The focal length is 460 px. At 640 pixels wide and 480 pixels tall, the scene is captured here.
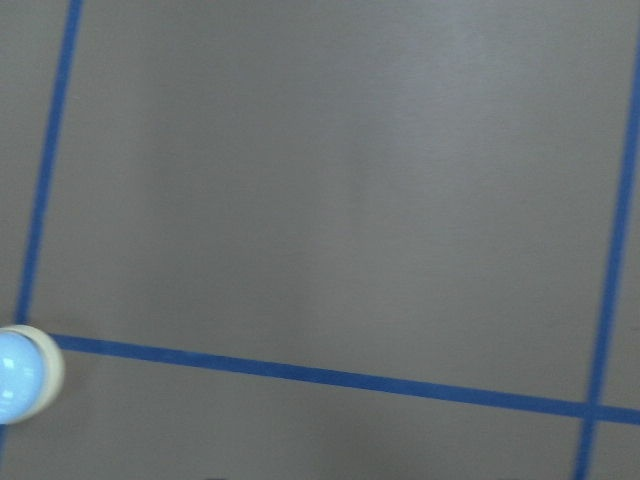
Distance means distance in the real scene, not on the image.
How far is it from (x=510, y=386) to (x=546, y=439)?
4.1 cm

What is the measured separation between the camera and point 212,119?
0.322 meters

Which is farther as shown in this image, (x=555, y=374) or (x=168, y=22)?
(x=168, y=22)

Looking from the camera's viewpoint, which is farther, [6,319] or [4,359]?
[6,319]

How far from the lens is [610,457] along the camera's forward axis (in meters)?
0.300

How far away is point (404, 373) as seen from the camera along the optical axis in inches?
12.15

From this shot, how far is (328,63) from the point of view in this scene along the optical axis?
1.050 feet

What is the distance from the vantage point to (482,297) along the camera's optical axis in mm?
308

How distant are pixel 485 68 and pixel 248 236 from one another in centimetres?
19.9

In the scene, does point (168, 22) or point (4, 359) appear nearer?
point (4, 359)

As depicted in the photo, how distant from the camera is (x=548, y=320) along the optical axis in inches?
12.05

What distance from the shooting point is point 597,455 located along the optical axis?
30.0 cm

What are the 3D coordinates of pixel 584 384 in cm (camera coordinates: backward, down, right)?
(-30.3, 9.6, 17.4)

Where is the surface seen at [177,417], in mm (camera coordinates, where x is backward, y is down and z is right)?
(-314, 122, -97)

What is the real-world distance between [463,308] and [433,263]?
3.6 cm

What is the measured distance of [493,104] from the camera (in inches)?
12.33

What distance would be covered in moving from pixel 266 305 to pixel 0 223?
198 mm

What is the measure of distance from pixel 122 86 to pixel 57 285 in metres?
0.147

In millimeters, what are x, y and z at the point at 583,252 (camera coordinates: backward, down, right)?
(-307, 9, 175)

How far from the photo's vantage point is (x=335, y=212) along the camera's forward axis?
315 mm

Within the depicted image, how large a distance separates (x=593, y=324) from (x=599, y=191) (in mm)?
89
